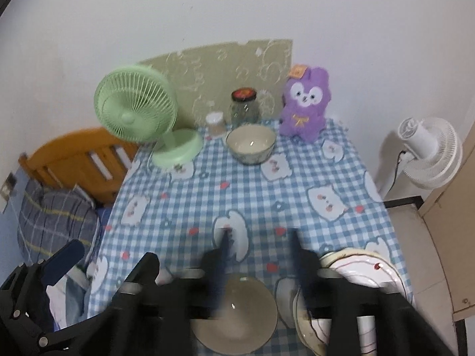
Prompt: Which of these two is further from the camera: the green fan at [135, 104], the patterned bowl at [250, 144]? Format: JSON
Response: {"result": "patterned bowl"}

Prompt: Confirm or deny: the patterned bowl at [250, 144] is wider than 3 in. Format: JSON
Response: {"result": true}

